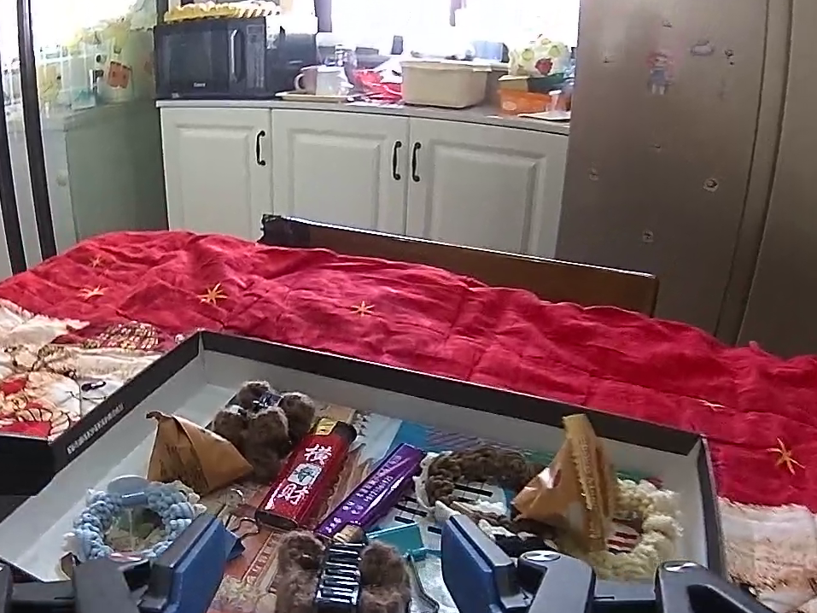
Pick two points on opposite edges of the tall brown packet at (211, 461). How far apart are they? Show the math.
True size ≈ 5.2 cm
Opposite edges: (154, 445), (250, 473)
Apparent size = √((250 − 154)² + (473 − 445)²) = 100 px
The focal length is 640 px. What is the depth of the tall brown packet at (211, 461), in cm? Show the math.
Depth = focal length × true size / apparent size = 640 × 5.2 / 100 = 33.3 cm
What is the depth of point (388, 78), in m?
1.857
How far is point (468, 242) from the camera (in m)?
1.766
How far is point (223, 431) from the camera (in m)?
0.334
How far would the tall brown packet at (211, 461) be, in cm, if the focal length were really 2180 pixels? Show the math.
Depth = focal length × true size / apparent size = 2180 × 5.2 / 100 = 113.4 cm
